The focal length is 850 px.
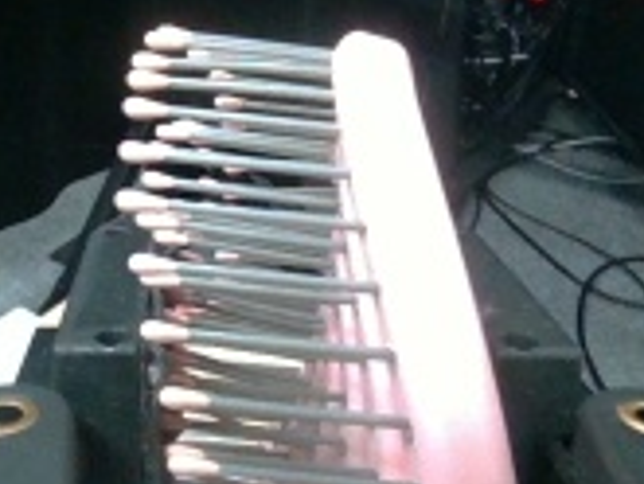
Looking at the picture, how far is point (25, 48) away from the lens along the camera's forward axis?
1.390 meters

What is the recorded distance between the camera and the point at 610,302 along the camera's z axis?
5.180ft

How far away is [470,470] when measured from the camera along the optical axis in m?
0.073

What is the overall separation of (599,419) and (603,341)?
4.907 feet

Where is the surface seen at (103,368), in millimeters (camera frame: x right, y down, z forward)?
(-20, 11, 74)

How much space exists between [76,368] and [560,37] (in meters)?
1.938

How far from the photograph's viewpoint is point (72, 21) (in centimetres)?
144.3

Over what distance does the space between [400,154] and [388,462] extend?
0.102 feet

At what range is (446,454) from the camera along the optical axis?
73mm

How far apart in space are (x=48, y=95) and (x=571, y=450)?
150.9 centimetres

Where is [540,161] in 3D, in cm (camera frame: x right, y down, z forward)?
(47.1, -17.7, 196.7)

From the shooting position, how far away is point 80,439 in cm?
6.8

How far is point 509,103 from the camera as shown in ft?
5.936

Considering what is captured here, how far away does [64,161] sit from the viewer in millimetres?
1557

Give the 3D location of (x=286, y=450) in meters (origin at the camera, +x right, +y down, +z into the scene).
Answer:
(-0.004, 0.021, 0.084)

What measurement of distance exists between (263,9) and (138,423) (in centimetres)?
139.7

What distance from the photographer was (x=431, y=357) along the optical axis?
0.076 meters
